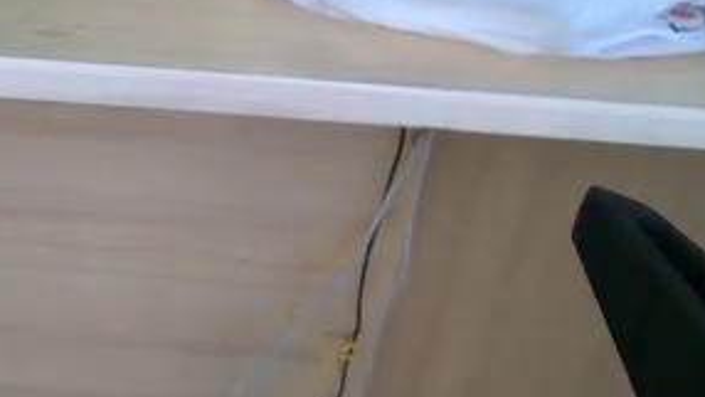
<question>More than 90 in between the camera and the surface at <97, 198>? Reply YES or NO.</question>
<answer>NO.</answer>
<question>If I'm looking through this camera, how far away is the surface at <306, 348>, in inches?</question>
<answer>Approximately 42.6 in.</answer>
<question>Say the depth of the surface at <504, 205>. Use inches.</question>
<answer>Approximately 28.6 in.</answer>
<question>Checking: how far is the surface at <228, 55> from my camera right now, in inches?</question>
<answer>Approximately 14.1 in.</answer>
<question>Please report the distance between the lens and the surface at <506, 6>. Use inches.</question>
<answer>Approximately 13.9 in.</answer>
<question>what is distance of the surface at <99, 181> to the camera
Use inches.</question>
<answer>Approximately 36.3 in.</answer>
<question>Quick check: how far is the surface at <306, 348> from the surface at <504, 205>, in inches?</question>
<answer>Approximately 17.6 in.</answer>
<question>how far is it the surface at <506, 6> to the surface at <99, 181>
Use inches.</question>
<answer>Approximately 26.5 in.</answer>
